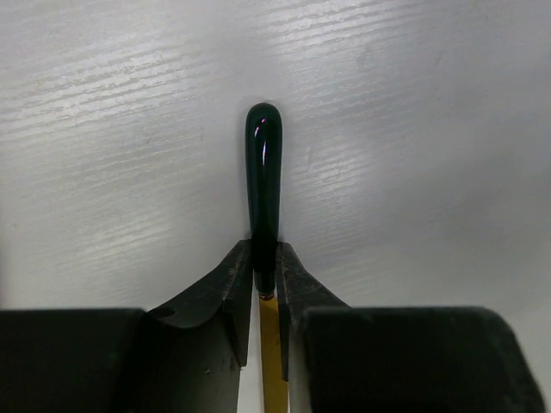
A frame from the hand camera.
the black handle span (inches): 3.3
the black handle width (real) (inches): 0.5
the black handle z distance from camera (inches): 4.9
